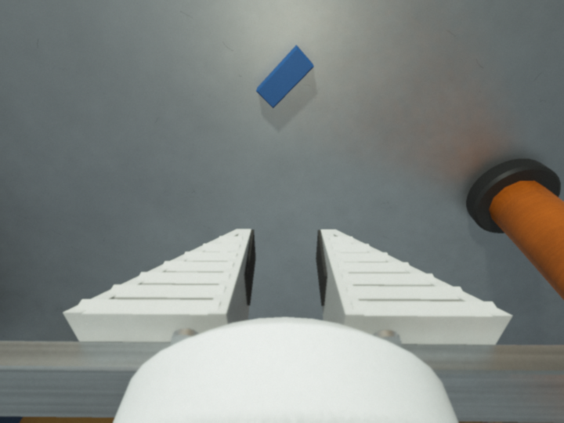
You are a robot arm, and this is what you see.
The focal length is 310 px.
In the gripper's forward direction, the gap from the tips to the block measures 22.1 centimetres.
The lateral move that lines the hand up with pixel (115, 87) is 16.6 centimetres left.
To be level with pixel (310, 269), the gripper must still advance 24.5 centimetres.
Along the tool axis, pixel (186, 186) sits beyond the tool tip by 24.2 centimetres.
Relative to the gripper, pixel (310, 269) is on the right.
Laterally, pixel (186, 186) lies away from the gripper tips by 11.6 centimetres left.
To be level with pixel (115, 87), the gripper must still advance 23.9 centimetres.
